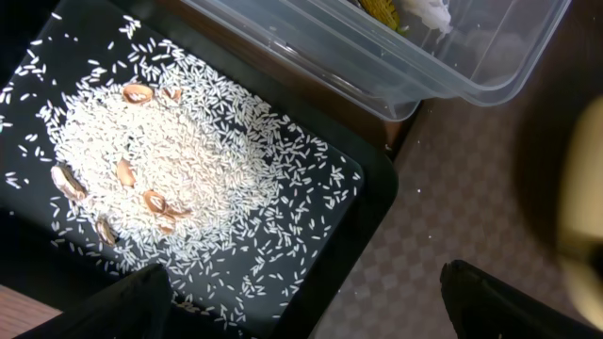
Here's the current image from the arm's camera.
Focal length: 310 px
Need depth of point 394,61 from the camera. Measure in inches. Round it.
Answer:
From the lens, point 394,61 is about 6 inches away.
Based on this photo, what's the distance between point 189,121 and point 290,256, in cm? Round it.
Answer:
As the crow flies, point 189,121 to point 290,256 is 13 centimeters.
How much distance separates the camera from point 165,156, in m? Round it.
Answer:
The estimated depth of point 165,156 from the camera is 0.22 meters.
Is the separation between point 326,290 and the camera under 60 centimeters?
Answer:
Yes.
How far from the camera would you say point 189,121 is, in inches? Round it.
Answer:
From the viewpoint of this photo, point 189,121 is 9 inches away.
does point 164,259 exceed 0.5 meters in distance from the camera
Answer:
No.
